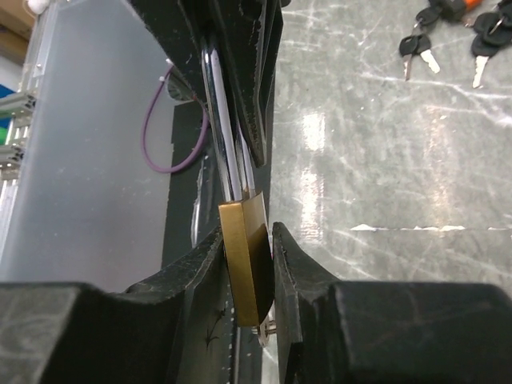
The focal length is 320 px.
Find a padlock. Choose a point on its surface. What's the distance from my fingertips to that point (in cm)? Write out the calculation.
Where the fingertips would meet: pixel (250, 229), depth ≈ 14.9 cm
Padlock: pixel (242, 218), depth ≈ 11.5 cm
Ahead = object depth - fingertip depth = 11.5 - 14.9 = -3.4 cm
Right of the fingertips ≈ -0.2 cm
Down from the fingertips ≈ -0.8 cm
Straight-line distance = sqrt(ahead^2 + right^2 + down^2) = sqrt((-3.4)^2 + (-0.2)^2 + (-0.8)^2) = 3.5 cm
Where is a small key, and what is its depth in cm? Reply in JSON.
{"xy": [424, 51], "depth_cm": 37.3}
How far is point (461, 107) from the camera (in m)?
0.34
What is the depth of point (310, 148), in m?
0.40
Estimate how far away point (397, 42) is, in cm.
39.1
